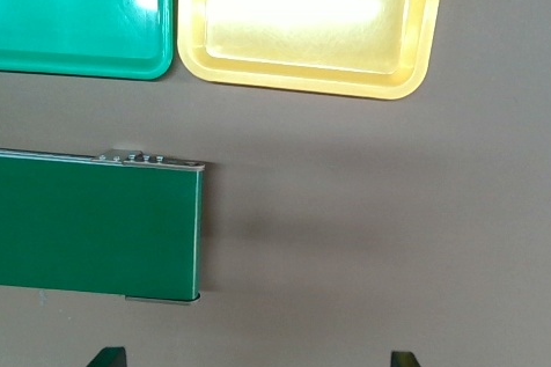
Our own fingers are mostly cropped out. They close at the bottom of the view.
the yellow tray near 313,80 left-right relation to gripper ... right
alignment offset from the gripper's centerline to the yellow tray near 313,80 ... right: 0.04 m; up: 0.15 m
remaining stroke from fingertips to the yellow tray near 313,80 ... 0.34 m
